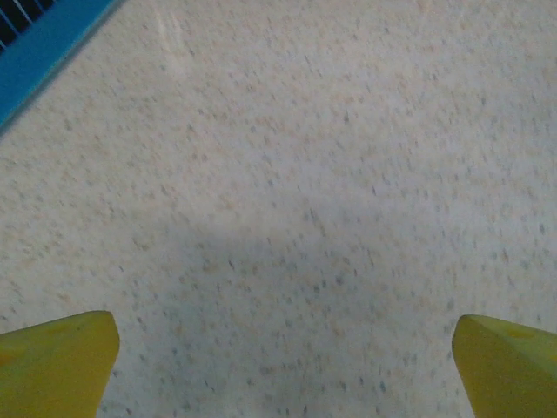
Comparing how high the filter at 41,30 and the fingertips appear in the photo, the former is higher.
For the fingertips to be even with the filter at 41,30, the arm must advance 10.9 inches.
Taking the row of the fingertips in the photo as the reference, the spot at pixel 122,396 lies below it.
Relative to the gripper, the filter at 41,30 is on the left.
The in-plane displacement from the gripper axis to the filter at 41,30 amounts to 8.8 inches left and 3.1 inches up.
